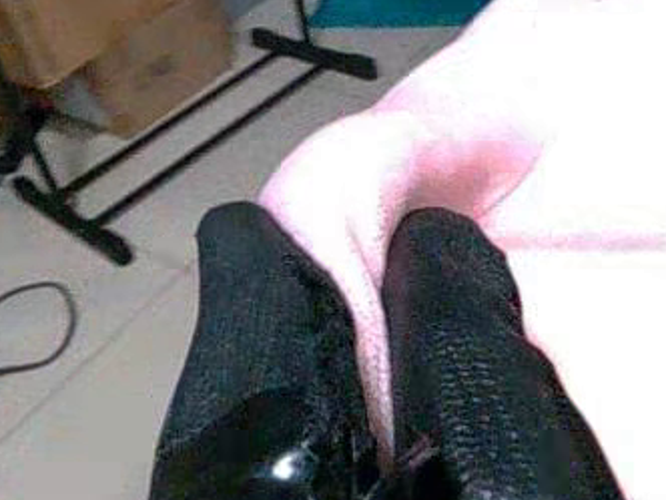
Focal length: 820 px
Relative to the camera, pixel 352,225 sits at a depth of 0.083 meters.
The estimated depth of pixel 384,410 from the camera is 0.068 meters.
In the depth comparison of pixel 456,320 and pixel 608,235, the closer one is pixel 456,320.
